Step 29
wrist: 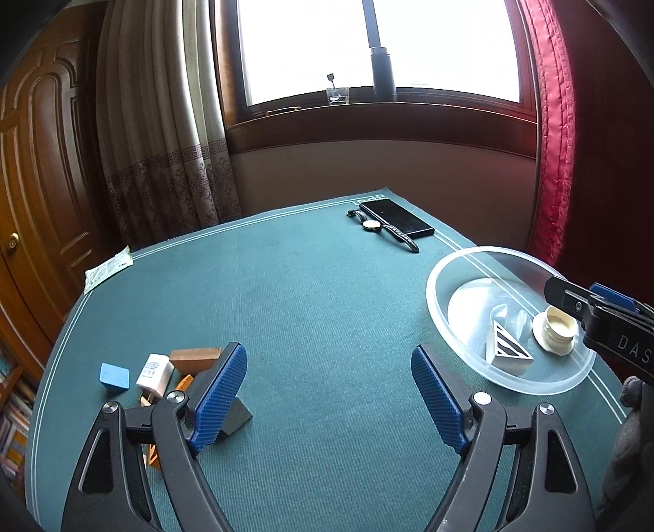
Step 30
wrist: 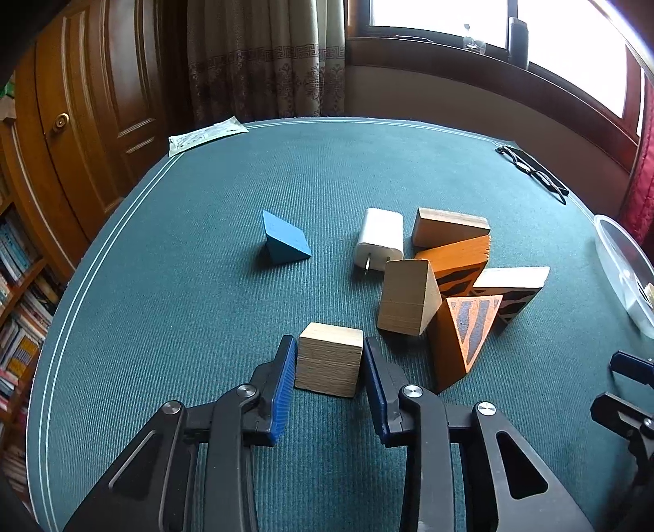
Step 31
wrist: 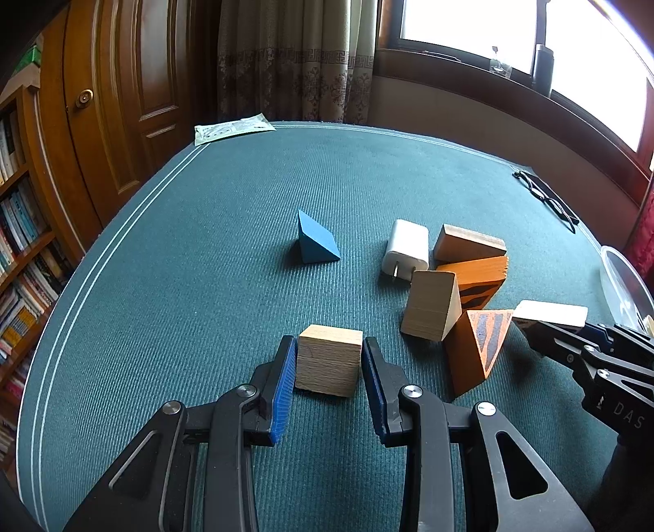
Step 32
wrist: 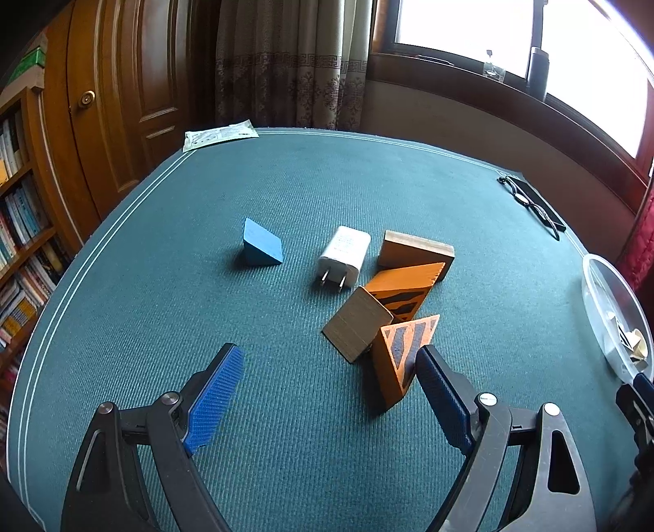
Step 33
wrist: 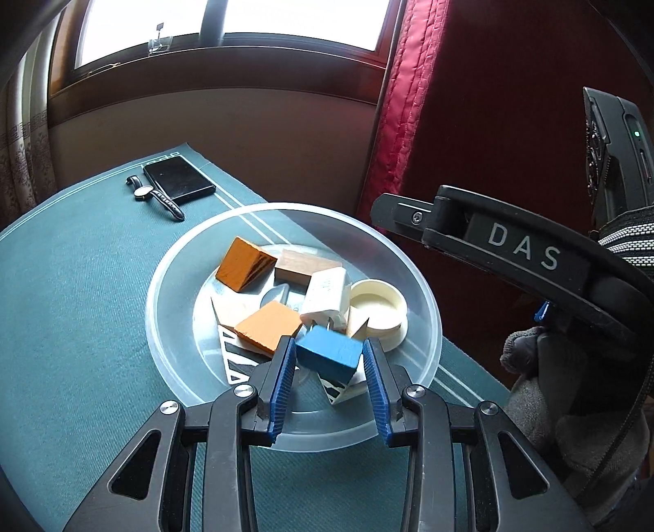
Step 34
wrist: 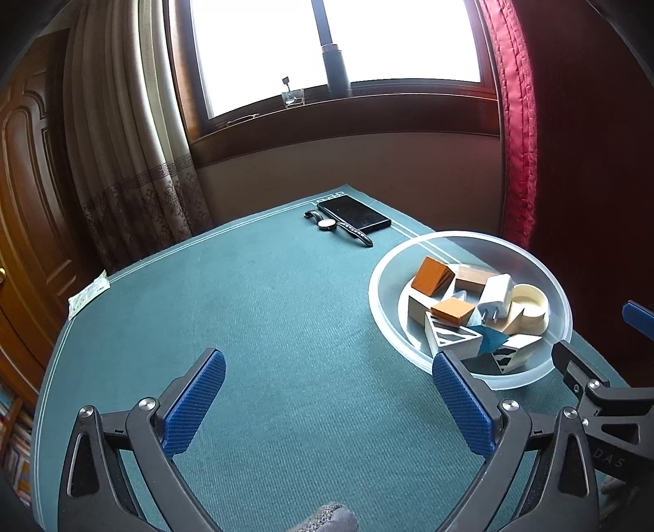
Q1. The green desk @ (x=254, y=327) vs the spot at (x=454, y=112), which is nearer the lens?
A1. The green desk @ (x=254, y=327), by the look of it.

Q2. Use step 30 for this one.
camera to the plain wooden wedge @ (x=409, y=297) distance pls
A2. Its depth is about 124 mm.

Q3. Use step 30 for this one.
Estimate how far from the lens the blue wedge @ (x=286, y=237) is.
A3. About 163 mm.

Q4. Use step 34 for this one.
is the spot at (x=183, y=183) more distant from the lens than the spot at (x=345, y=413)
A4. yes

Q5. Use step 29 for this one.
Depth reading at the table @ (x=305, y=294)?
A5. 312 mm or so.

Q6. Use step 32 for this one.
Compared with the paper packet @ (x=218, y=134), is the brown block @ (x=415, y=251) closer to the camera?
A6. yes

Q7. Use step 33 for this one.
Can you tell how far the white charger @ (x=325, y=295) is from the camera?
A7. It's roughly 170 mm from the lens.

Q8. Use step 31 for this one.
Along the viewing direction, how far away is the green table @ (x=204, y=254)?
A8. 176 mm or so.

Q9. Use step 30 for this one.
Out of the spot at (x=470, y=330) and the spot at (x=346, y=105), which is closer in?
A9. The spot at (x=470, y=330) sits closer.

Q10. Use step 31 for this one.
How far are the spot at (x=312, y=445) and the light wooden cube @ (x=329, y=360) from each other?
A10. Just about 43 mm.

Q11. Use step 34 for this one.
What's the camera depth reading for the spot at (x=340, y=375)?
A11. About 211 mm.

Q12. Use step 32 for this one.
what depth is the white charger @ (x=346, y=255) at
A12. That's 177 mm.

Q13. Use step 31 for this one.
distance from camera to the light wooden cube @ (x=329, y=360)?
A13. About 112 mm from the camera.

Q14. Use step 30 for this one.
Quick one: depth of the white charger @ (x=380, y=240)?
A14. About 153 mm.

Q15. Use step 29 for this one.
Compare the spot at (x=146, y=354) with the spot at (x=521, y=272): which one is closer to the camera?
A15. The spot at (x=146, y=354), it seems.

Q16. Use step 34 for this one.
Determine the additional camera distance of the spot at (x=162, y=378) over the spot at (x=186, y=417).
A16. 157 mm farther.

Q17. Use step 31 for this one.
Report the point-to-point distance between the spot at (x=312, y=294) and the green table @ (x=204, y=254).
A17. Looks like 91 mm.

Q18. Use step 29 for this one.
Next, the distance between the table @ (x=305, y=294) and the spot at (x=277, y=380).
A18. I get 123 mm.

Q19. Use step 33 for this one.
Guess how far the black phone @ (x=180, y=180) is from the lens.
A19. Somewhere near 300 mm.

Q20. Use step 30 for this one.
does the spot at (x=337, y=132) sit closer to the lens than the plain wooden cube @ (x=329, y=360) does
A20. no

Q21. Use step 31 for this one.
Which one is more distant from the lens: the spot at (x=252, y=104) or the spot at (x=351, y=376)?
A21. I think the spot at (x=252, y=104).

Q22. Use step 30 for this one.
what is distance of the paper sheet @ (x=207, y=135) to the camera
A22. Close to 360 mm.

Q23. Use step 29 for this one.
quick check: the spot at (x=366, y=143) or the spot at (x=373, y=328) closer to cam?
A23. The spot at (x=373, y=328) is closer.

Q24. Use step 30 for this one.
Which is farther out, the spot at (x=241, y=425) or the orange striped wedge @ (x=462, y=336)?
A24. The orange striped wedge @ (x=462, y=336) lies farther out.

